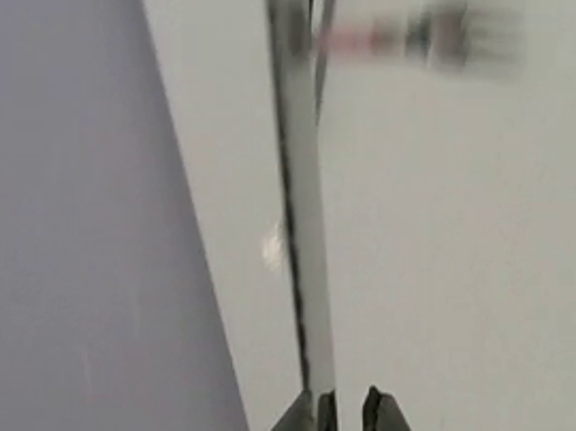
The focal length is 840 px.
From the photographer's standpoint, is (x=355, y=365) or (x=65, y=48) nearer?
(x=355, y=365)

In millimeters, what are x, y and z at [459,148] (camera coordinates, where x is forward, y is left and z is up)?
(333, -69, 27)

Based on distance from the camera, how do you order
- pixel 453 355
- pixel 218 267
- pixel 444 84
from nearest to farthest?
pixel 444 84 → pixel 453 355 → pixel 218 267

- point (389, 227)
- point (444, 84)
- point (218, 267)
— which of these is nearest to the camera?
point (444, 84)

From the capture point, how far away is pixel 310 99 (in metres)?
0.475

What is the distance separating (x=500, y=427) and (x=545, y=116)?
14.0 centimetres

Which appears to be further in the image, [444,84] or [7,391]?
[7,391]

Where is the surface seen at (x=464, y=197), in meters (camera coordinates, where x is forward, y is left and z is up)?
(0.336, -0.071, 0.007)

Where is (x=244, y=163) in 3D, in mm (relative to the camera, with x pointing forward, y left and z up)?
(631, 31, 37)

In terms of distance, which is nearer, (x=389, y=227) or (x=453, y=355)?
(x=453, y=355)

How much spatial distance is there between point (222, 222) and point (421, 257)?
14.74 inches

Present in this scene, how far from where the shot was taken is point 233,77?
24.14 inches

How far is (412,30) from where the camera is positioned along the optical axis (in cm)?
35.0

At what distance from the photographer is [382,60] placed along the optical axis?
15.05 inches

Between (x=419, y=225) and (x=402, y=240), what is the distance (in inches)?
0.87

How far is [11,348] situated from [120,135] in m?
0.233

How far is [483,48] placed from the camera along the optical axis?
304 mm

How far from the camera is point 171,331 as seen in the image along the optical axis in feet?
2.838

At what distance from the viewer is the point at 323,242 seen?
0.503m

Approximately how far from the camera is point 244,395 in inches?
31.76

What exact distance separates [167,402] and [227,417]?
64 millimetres

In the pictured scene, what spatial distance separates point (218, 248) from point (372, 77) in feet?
1.303

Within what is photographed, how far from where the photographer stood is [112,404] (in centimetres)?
84.4
